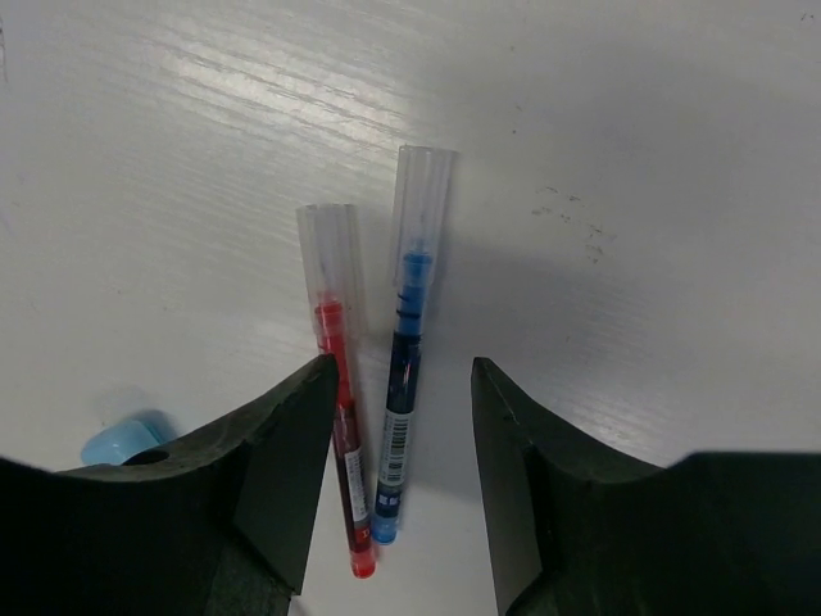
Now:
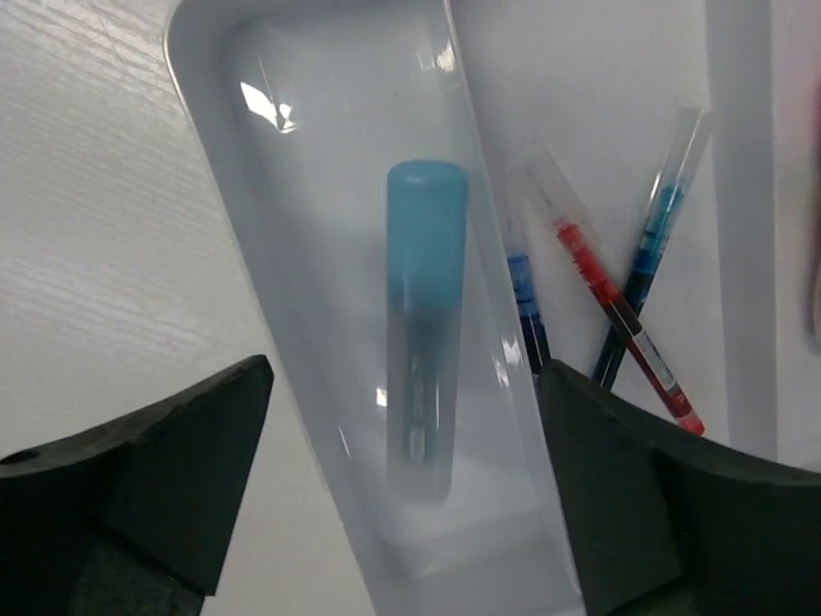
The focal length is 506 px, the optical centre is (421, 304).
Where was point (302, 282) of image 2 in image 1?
out of view
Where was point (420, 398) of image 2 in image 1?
out of view
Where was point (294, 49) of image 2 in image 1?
out of view
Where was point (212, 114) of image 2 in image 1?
out of view
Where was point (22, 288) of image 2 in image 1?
hidden
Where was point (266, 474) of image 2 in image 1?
out of view
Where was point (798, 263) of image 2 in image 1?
out of view
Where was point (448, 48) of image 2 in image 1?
out of view
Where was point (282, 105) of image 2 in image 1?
out of view
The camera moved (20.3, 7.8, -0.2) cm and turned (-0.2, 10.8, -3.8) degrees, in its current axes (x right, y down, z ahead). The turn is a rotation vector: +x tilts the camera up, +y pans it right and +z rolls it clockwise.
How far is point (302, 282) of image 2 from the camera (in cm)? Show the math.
Same point in image 1: out of view, so can't triangulate
Estimated depth ~ 20.3 cm
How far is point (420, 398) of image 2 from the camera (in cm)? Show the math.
Same point in image 1: out of view, so can't triangulate
Estimated depth ~ 22.5 cm
